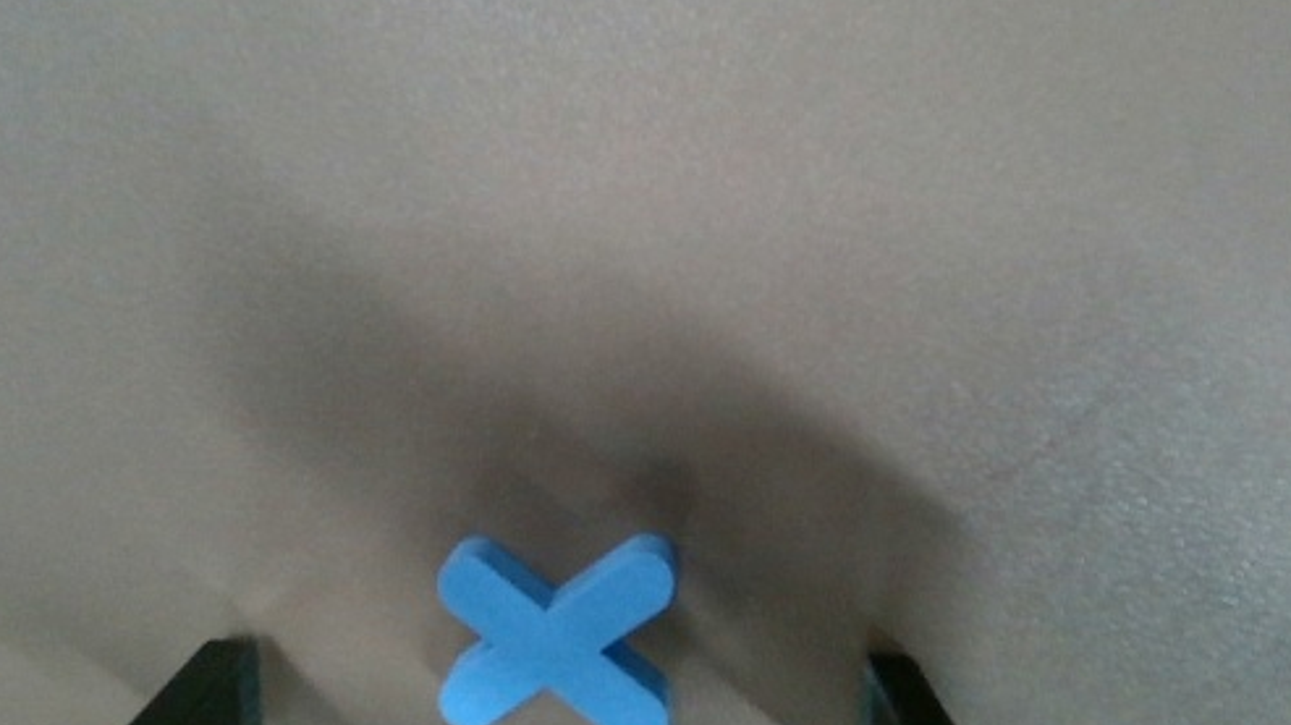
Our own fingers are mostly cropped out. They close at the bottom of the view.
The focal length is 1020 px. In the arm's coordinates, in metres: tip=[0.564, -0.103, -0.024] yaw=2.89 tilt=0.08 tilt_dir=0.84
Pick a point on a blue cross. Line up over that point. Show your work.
Blue cross: at (548, 639)
Going straight down, the gripper lands at: (559, 695)
Error right in the picture ~ 0.001 m
Error up in the picture ~ 0.023 m
Picture right, in the arm's axes = (cos(yaw), sin(yaw)) = (cos(2.89), sin(2.89)) = (-0.969, 0.249)
Picture up, in the arm's axes = (-sin(yaw), cos(yaw)) = (-0.249, -0.969)
Move = error right * picture right + error up * picture up = 0.001 * (-0.969, 0.249) + 0.023 * (-0.249, -0.969) = (-0.007, -0.022) m
Goal = tip + move = (0.564, -0.103) + (-0.007, -0.022) = (0.557, -0.125) m
Distance to move = sqrt((-0.007)**2 + (-0.022)**2) = 0.023 m
Lined up already (within 0.02 m)? 0.023 >= 0.02, so no
